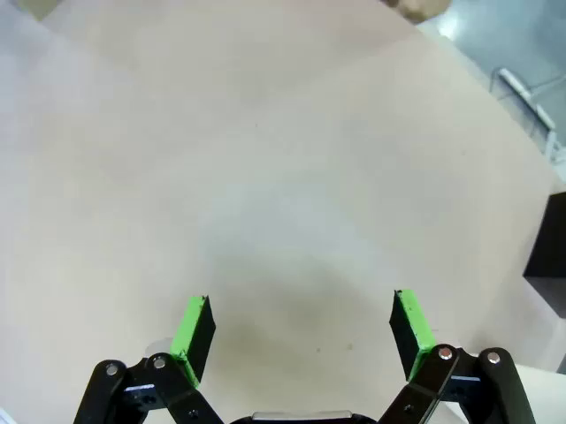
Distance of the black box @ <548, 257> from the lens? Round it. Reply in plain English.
0.25 m, roughly.
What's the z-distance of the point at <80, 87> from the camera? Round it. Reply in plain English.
The depth is 0.24 m.
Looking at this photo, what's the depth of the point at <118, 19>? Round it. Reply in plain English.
Approximately 0.25 m.
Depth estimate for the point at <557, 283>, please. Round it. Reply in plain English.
I'd say 0.23 m.
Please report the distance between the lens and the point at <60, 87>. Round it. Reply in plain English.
Looks like 0.24 m.
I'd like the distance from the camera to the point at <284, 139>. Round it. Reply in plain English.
I'd estimate 0.26 m.
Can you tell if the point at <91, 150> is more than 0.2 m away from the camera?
yep
